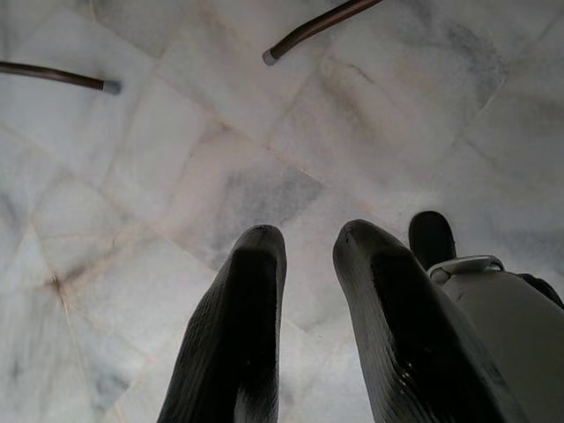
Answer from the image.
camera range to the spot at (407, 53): 0.627 meters
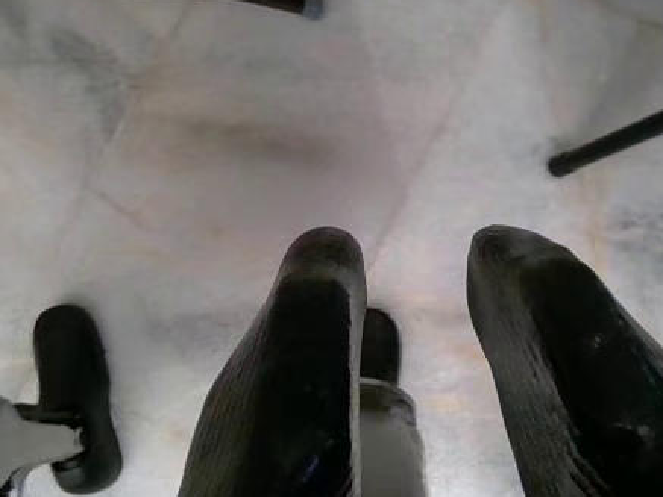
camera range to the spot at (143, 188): 0.676 meters
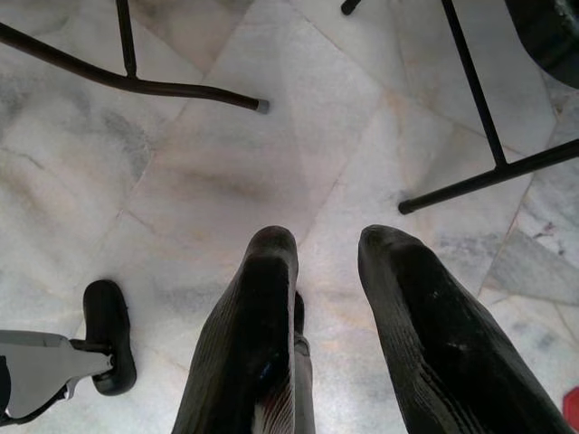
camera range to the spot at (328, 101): 0.689 meters
